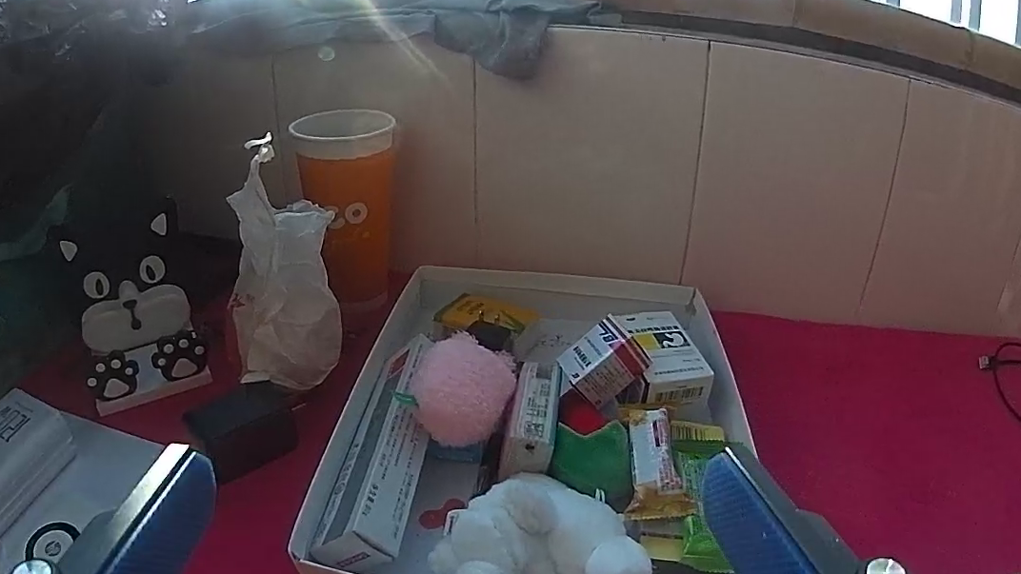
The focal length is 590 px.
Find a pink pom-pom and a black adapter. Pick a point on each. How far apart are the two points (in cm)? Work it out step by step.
Pink pom-pom: at (462, 404), depth ≈ 33.0 cm
Black adapter: at (241, 437), depth ≈ 34.4 cm
Gap across the image ≈ 14.2 cm
Depth gap = 34.4 − 33.0 = 1.4 cm
Distance = √(gap across the image² + depth gap²) = √(14.2² + 1.4²) = 14.3 cm
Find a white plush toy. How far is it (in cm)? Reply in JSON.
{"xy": [541, 551], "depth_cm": 25.1}
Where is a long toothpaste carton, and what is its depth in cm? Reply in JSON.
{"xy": [374, 484], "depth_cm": 29.4}
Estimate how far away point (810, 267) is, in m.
0.485
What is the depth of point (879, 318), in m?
0.486
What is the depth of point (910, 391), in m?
0.396
